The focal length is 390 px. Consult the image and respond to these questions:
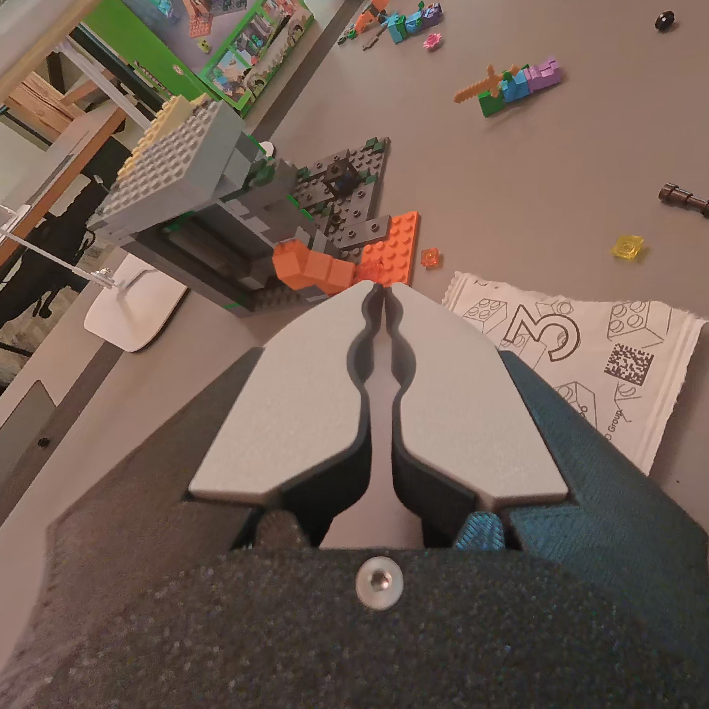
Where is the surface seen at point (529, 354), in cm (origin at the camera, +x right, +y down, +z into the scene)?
(6.1, -0.1, 13.1)

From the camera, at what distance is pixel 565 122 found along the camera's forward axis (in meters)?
0.176

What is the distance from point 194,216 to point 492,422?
20.2 centimetres

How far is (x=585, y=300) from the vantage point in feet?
0.456

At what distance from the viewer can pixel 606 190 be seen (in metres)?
0.150

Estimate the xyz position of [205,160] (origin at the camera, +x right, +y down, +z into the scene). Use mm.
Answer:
(-61, -81, 158)

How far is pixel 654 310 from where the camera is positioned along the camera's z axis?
11.7 centimetres

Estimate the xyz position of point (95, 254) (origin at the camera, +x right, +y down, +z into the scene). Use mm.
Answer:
(-1907, -771, 3006)

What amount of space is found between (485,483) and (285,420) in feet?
0.125

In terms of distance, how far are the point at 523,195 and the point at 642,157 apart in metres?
0.049

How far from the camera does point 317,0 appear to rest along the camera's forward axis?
0.499 metres

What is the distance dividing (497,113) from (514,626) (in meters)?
0.243

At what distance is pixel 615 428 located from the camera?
0.374 feet

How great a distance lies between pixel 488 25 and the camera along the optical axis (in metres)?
0.248

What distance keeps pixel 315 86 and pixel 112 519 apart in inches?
16.78

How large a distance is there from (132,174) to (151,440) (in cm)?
17.1

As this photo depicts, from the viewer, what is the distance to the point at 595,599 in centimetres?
4.9

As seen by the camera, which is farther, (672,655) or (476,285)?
(476,285)

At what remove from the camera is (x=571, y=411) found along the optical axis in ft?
0.254
